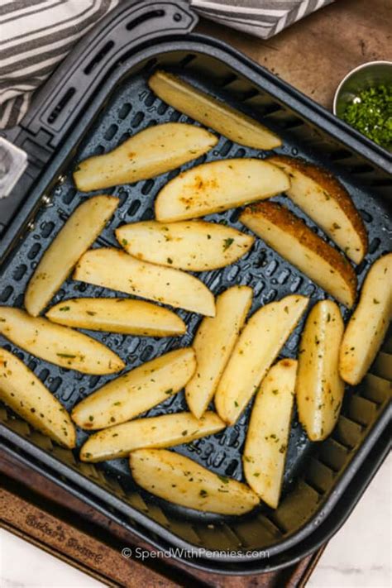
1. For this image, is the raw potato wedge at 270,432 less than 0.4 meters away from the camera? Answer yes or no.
no
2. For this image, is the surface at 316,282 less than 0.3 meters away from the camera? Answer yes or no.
no
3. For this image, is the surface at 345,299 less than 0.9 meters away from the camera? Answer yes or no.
yes
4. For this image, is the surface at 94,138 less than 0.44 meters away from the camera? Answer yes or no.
no
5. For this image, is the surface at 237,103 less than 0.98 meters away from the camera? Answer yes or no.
yes
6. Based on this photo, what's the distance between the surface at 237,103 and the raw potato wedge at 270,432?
roughly 21.3 centimeters
